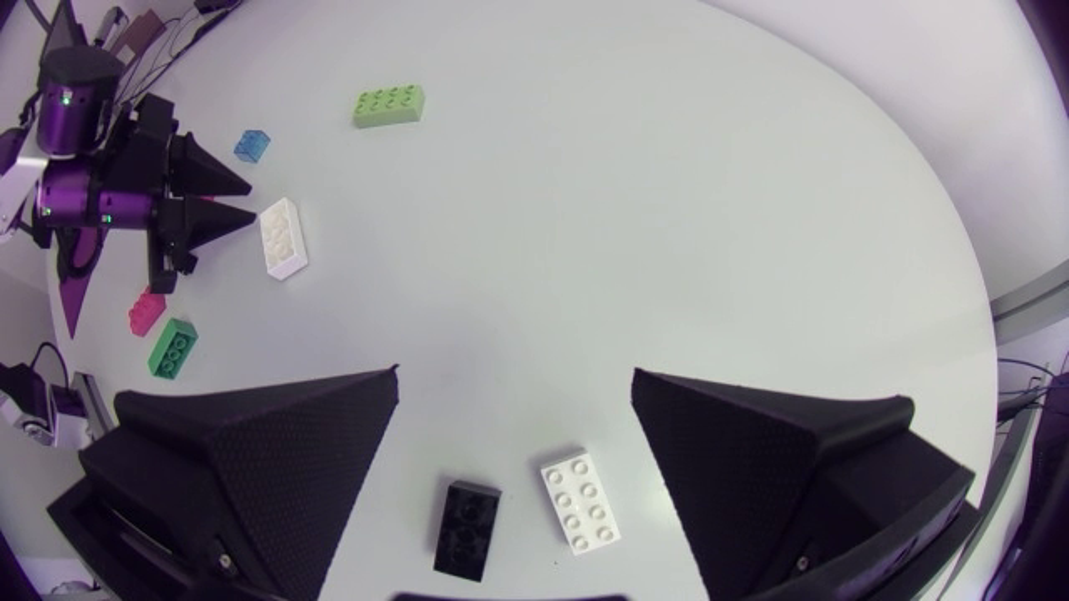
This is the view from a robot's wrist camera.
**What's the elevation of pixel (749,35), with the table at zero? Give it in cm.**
0.0 centimetres

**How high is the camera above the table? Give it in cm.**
25.0 centimetres

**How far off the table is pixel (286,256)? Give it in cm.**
1.9 centimetres

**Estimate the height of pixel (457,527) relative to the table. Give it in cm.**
2.1 centimetres

